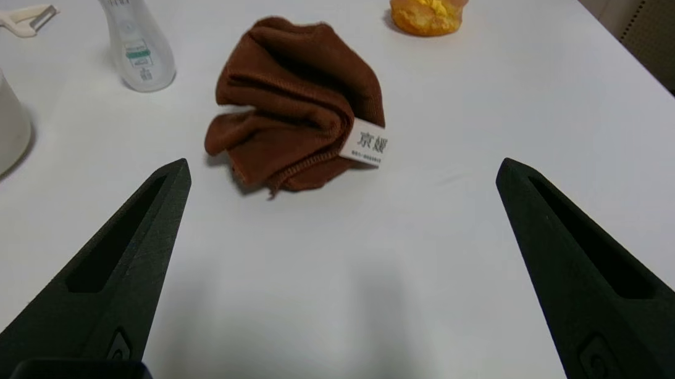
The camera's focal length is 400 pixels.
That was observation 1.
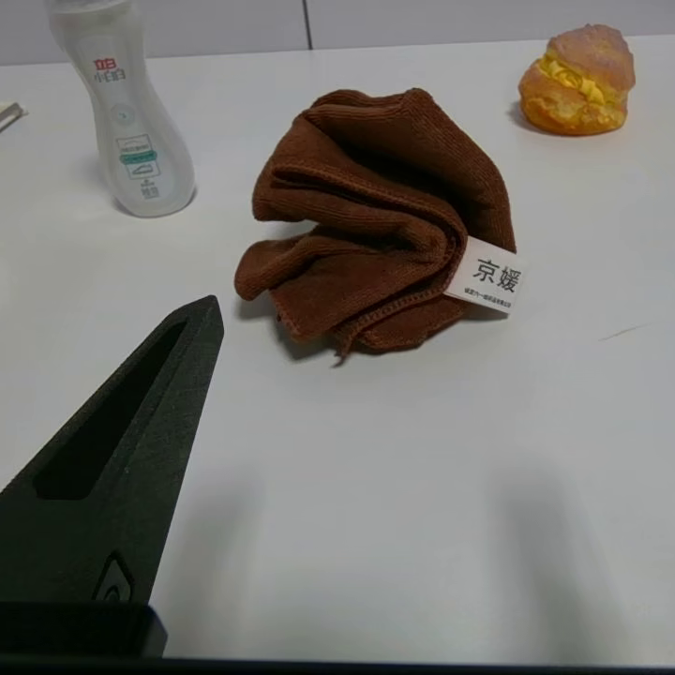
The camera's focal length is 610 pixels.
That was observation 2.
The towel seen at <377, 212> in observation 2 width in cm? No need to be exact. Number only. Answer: 9
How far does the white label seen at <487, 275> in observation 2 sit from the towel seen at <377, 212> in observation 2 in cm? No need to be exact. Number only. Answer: 6
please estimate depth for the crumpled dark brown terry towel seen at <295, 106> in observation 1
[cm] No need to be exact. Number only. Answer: 25
